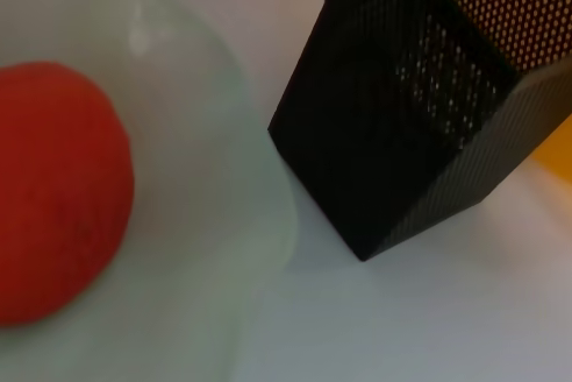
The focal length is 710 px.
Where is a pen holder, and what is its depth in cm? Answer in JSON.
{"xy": [417, 101], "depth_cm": 21.9}
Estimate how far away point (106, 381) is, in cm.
24.2
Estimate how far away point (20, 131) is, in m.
0.203
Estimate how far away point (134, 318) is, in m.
0.253
